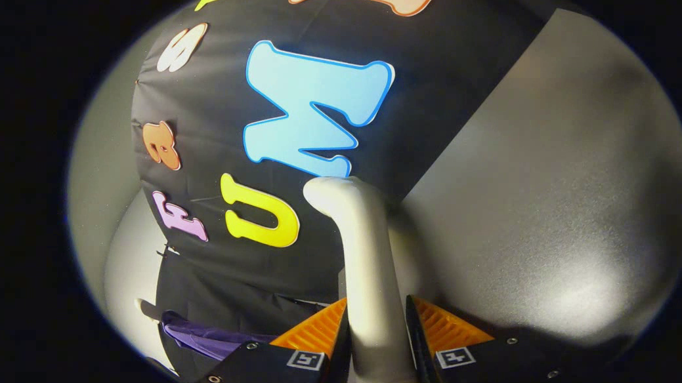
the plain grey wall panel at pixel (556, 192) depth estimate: 0.07m
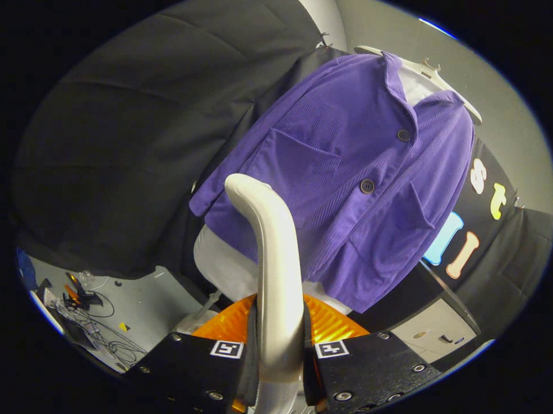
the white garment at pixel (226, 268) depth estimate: 0.28m
